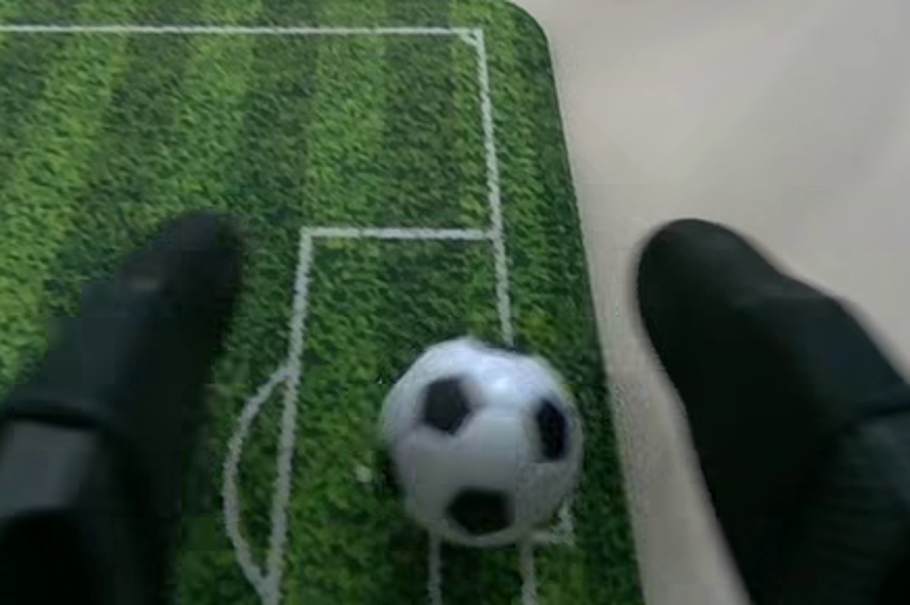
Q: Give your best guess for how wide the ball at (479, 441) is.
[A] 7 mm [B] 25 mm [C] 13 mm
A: B
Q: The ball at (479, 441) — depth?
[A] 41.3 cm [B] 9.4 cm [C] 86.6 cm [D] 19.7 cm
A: B
